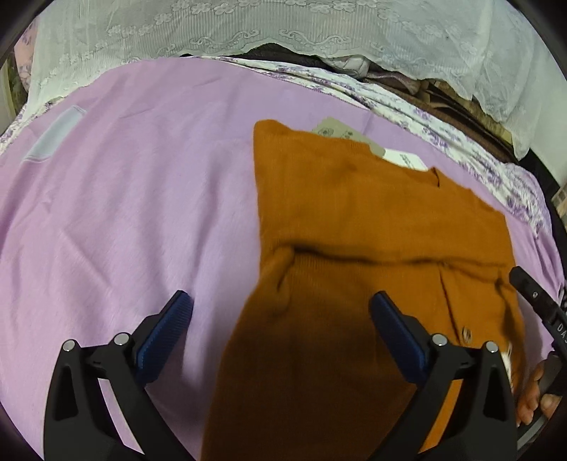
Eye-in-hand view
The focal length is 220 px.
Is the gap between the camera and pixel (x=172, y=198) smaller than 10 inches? yes
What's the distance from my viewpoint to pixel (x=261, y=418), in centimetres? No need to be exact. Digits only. 7
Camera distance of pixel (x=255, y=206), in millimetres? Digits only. 147
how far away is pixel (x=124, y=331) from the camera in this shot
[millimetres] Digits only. 84
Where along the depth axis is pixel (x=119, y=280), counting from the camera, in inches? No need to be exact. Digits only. 4
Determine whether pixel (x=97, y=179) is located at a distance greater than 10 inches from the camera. no
